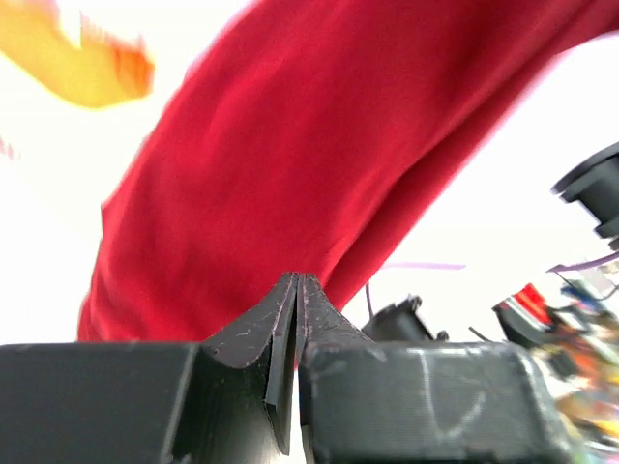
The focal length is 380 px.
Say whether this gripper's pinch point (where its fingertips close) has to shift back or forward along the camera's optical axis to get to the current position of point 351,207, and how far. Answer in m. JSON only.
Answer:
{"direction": "forward", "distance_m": 0.049}

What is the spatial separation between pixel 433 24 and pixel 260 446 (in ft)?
0.60

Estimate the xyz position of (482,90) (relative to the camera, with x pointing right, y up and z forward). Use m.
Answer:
(0.078, 0.068, 0.173)

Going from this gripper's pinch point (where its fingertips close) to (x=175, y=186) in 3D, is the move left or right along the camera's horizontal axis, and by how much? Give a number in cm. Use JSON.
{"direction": "left", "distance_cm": 7.4}

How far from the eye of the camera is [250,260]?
0.710 ft

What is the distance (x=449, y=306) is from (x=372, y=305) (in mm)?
92

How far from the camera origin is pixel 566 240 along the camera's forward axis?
391mm

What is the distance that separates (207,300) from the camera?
9.09 inches

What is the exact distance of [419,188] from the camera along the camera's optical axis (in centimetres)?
19.9

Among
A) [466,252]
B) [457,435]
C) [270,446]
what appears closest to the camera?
[457,435]

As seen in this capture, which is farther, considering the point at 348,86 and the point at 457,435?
the point at 348,86

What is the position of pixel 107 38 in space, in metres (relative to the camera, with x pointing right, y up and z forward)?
(-0.280, 0.273, 0.513)

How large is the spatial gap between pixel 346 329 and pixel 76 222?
403 millimetres

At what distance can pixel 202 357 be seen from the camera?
3.7 cm

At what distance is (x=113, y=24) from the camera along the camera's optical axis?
0.52 metres

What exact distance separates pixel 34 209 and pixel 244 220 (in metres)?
0.29

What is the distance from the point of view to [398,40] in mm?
176

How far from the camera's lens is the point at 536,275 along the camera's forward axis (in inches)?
15.49

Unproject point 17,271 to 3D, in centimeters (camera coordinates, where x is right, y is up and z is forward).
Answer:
(-25.4, -2.9, 32.3)

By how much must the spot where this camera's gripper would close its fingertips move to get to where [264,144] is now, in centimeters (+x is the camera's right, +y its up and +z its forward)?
(-2.0, 6.6, 5.5)

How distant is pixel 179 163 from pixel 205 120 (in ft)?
0.10

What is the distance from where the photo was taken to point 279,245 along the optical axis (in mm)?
211

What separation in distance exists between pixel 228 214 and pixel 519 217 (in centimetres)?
34.5

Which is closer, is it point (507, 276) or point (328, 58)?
point (328, 58)

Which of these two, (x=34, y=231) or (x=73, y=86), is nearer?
(x=34, y=231)

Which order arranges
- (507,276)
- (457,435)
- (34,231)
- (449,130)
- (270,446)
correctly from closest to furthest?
(457,435)
(270,446)
(449,130)
(34,231)
(507,276)

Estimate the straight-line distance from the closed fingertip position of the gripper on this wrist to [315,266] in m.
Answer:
0.06
